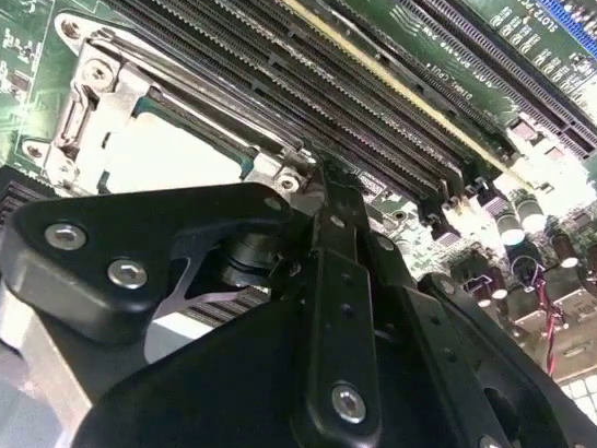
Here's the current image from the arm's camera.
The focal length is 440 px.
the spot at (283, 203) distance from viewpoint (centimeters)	11
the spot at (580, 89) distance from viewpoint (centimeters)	12
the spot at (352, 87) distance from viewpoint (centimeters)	13
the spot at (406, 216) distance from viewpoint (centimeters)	17
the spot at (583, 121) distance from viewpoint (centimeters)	12
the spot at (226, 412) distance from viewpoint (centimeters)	6
